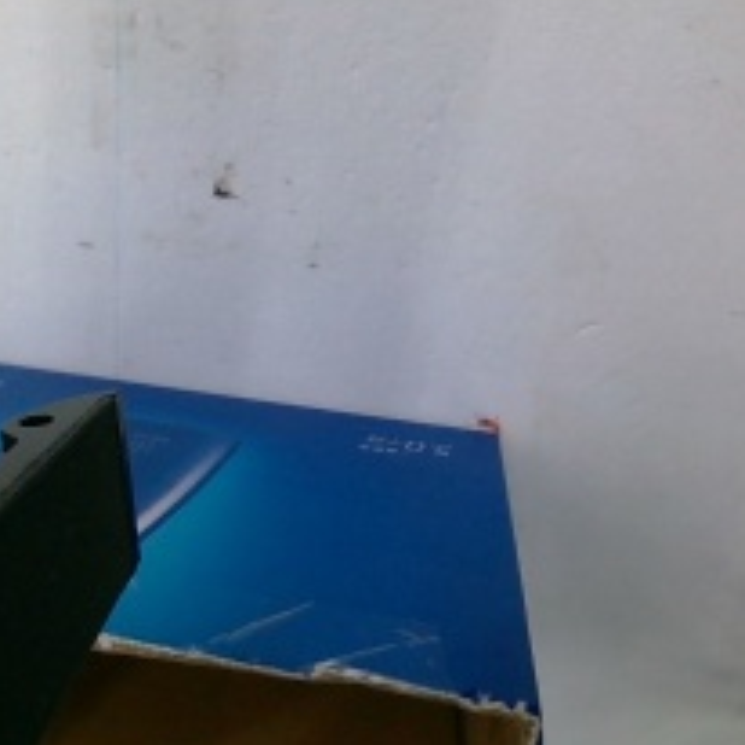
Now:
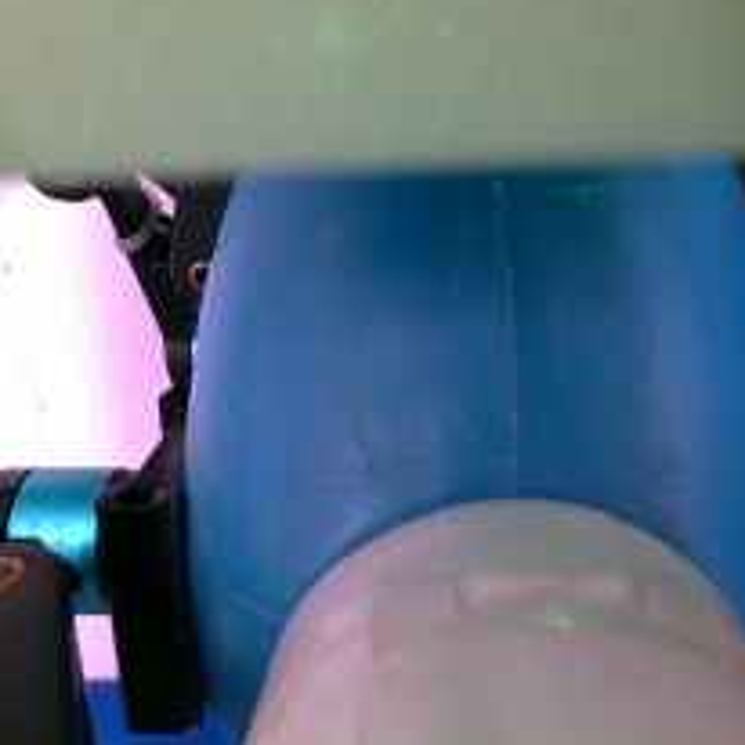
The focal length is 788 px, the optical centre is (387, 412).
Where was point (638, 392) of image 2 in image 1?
out of view
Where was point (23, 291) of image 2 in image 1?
out of view
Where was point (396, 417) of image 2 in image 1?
out of view
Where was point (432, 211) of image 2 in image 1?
out of view
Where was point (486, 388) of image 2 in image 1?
out of view
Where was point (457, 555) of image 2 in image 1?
out of view
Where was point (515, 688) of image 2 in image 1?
out of view
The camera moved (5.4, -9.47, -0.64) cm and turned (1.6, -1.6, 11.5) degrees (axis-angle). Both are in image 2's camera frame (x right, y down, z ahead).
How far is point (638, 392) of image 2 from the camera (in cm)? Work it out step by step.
Match in image 1: out of view, so can't triangulate
Depth ≈ 7.0 cm
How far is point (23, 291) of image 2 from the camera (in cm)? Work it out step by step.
Match in image 1: out of view, so can't triangulate
Depth ≈ 27.5 cm
